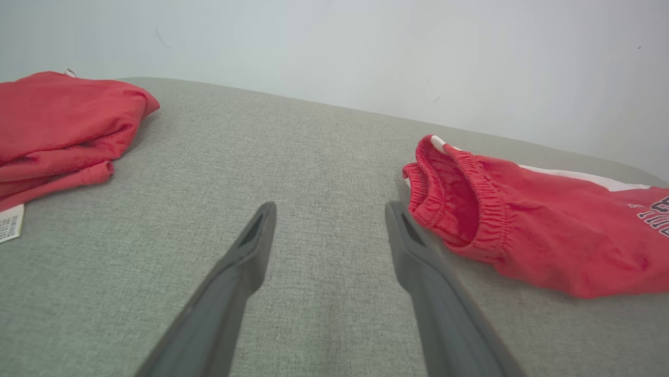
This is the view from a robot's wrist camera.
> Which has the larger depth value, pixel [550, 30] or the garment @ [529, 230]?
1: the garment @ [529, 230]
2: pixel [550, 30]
2
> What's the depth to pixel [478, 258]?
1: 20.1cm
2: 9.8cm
1
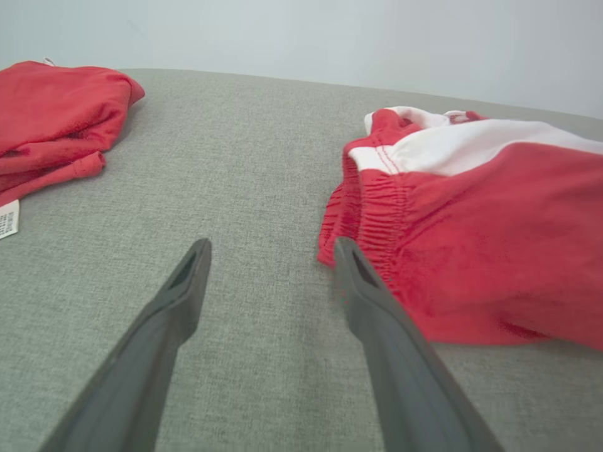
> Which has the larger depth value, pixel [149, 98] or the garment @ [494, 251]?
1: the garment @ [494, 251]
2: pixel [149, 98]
2
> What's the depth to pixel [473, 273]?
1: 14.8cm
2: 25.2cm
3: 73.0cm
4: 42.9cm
1
